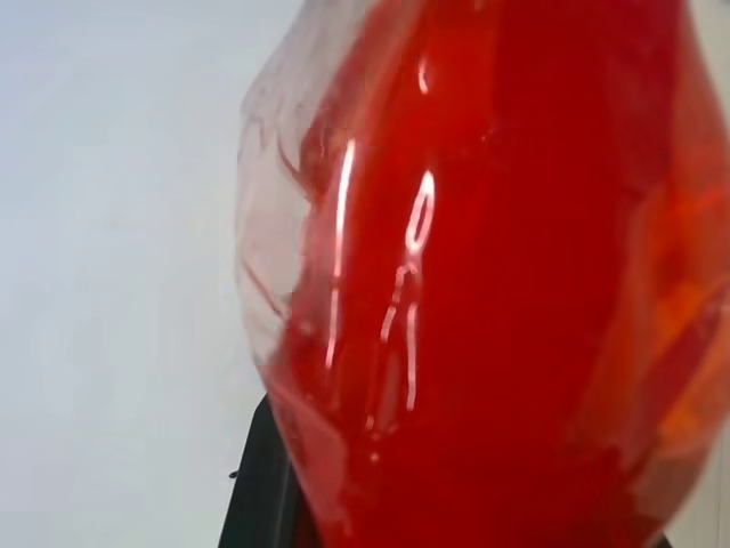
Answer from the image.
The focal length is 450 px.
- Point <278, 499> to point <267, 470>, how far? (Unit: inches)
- Straight line: 0.2 in.
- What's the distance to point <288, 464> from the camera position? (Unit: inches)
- Point <288, 464> sits about 2.5 in away.
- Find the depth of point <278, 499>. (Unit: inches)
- 2.4 in or so.
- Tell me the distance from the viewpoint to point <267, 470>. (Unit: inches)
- Looks like 2.5 in.
